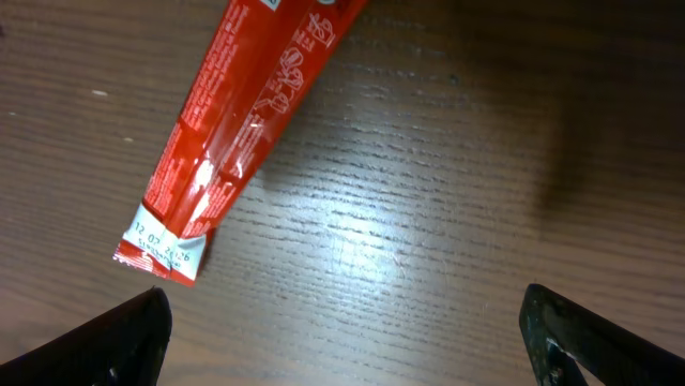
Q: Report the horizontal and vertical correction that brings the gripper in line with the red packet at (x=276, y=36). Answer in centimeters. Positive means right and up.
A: [-1.7, 7.0]
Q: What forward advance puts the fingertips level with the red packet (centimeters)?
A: 2.9
